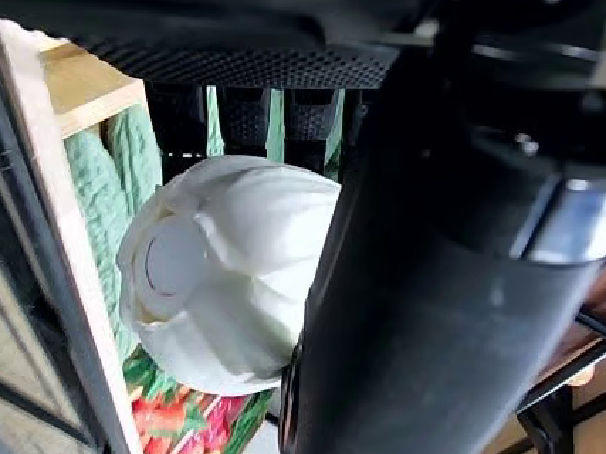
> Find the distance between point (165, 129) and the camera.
About 0.13 m from the camera.
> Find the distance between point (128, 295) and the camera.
About 0.10 m from the camera.
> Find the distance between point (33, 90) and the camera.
About 0.22 m from the camera.
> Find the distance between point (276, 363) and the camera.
About 0.09 m from the camera.
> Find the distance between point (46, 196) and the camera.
About 0.26 m from the camera.
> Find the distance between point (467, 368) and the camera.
About 0.06 m from the camera.
